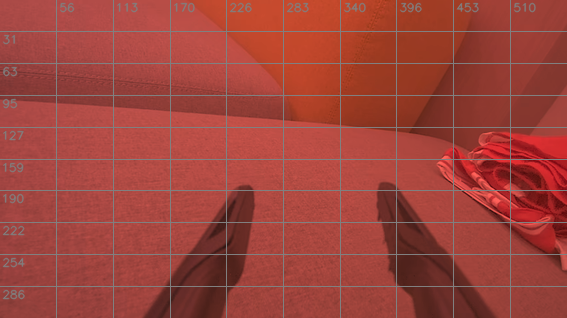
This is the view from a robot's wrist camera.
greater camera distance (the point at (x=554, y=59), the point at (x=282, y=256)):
The point at (x=554, y=59).
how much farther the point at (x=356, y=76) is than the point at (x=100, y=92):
0.158 m.
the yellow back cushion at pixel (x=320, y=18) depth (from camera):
0.606 m.
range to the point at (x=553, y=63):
0.592 m.
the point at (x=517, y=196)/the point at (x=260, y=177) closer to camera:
The point at (x=260, y=177).
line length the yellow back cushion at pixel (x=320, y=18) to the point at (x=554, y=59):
0.487 m.
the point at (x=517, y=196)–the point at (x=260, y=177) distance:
0.287 m.
